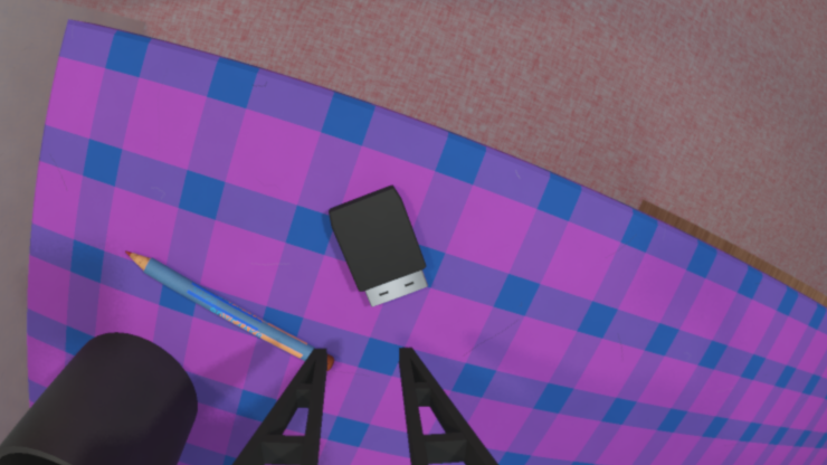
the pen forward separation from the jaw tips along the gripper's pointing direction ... 4.2cm
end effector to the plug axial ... 4.3cm
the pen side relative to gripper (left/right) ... left
